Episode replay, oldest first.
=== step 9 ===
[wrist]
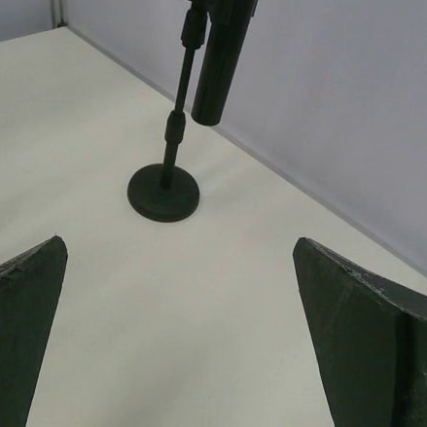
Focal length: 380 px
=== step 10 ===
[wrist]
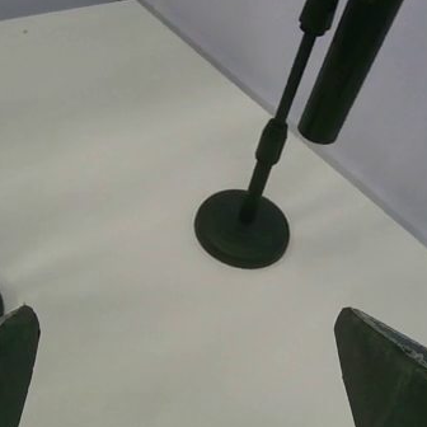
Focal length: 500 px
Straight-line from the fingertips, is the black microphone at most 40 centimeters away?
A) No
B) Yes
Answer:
B) Yes
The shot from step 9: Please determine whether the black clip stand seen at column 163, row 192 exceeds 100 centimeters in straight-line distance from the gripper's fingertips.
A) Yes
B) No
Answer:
B) No
